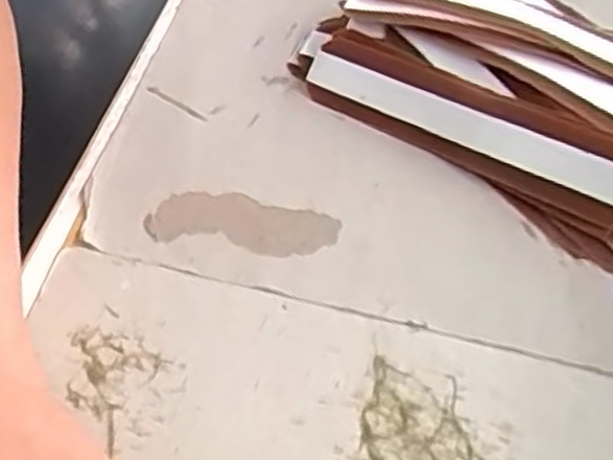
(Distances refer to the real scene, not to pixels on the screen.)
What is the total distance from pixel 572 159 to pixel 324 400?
144 mm

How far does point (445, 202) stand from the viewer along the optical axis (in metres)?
0.332

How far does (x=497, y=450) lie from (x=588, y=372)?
49 millimetres

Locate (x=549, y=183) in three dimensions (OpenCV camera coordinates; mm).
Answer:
(96, -19, 328)

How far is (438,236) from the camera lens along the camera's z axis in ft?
1.037

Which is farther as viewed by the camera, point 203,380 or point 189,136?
point 189,136

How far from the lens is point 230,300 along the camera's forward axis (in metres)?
0.285

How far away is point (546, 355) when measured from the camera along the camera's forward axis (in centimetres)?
28.8

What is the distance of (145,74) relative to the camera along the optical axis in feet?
1.189

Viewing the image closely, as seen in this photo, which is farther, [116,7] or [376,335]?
[116,7]

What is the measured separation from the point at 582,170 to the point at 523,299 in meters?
0.061

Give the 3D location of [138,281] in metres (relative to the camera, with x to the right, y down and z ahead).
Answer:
(-0.065, 0.020, 0.284)

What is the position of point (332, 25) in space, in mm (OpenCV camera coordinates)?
(12, -101, 375)

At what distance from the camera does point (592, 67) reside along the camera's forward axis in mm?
343

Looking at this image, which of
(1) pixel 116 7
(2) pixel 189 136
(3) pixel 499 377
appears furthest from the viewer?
(1) pixel 116 7

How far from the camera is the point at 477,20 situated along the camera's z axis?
351mm

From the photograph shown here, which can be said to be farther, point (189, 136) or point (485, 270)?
point (189, 136)

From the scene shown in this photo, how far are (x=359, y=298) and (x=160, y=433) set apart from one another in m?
0.091

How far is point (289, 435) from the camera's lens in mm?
254

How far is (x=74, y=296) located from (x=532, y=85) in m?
0.209

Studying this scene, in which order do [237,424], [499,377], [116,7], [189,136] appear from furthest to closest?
[116,7] > [189,136] > [499,377] > [237,424]

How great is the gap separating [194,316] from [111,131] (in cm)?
10.8

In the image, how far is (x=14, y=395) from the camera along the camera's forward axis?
0.700ft
